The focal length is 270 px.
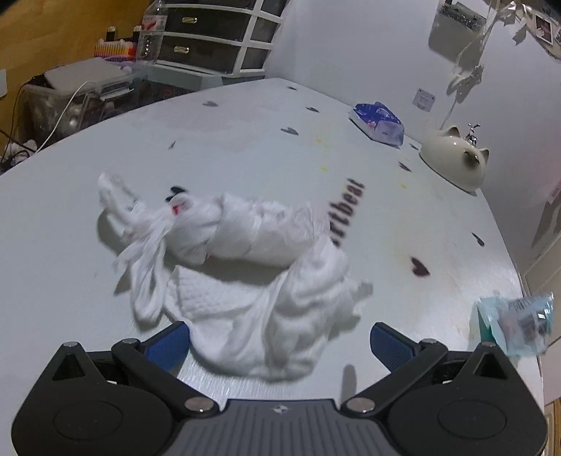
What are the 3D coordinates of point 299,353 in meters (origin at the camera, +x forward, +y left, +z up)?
(0.143, -0.011, -0.071)

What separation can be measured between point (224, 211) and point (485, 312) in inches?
11.82

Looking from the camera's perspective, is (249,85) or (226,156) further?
(249,85)

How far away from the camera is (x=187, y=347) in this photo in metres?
0.128

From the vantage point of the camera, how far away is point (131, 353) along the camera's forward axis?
3.04 inches

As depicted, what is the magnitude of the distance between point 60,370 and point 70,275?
114mm

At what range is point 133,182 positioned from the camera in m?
0.234

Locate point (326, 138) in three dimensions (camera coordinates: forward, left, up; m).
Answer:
(0.454, -0.079, 0.157)

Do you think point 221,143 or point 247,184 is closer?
point 247,184

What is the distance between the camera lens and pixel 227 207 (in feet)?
0.545

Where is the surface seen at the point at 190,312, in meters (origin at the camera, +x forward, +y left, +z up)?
(0.146, 0.052, -0.048)

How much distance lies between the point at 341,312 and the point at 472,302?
213 mm

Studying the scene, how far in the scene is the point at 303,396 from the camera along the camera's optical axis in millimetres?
138

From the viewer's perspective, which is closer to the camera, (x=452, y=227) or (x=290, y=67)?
(x=452, y=227)

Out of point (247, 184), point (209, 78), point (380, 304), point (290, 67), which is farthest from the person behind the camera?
point (290, 67)

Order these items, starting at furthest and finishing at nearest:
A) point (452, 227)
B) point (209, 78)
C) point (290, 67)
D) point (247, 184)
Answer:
point (290, 67)
point (209, 78)
point (452, 227)
point (247, 184)

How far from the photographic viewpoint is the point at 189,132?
34.0cm

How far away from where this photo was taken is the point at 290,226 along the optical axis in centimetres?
17.8

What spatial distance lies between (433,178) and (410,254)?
0.332m

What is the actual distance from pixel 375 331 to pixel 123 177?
254 mm

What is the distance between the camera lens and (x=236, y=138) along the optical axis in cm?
35.5

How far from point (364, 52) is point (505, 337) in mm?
772

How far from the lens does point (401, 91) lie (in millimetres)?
665
